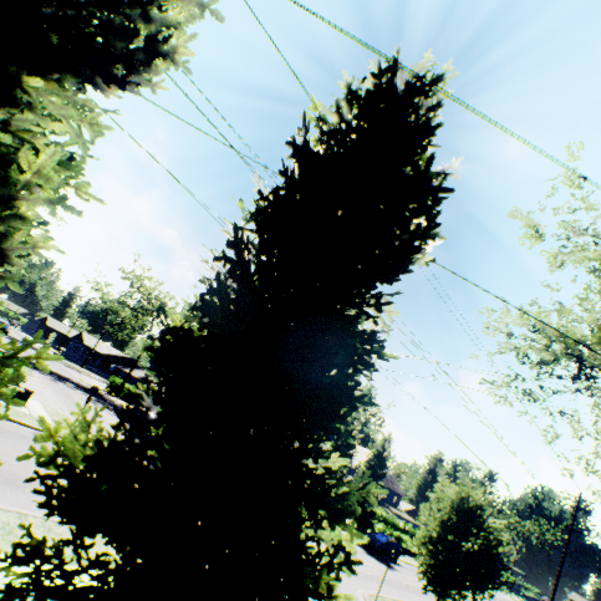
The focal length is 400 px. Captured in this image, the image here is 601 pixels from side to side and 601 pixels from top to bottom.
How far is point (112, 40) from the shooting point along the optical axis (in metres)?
4.67

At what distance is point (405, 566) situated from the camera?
114 ft

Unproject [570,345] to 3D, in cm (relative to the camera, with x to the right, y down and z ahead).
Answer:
(1340, 239, 2105)

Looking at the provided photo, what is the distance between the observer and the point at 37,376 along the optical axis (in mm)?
32245

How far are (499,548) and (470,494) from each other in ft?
7.25

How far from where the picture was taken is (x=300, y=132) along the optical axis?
699cm

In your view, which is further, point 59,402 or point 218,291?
point 59,402

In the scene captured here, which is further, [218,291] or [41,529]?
[41,529]

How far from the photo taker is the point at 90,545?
5.64m

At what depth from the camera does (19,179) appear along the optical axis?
10.9ft

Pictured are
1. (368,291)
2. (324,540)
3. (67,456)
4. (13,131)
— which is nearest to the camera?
(13,131)

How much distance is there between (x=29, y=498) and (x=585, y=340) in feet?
72.3

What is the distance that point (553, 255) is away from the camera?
21.0 m

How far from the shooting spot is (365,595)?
17.3 metres

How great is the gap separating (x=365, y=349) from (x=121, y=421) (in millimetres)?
4042

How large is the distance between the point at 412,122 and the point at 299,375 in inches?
204

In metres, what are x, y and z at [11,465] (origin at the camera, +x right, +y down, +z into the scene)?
(-8.68, 5.00, 10.92)

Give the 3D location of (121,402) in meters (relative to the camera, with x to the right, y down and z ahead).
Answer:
(-22.76, 13.07, 47.77)

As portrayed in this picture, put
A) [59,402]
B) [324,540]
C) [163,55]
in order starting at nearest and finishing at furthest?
[163,55], [324,540], [59,402]

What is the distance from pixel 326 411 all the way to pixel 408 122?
5.92 meters

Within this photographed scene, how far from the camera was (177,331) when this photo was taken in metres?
6.41

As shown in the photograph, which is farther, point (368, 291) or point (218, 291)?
point (368, 291)

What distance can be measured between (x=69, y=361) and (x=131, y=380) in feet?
52.1
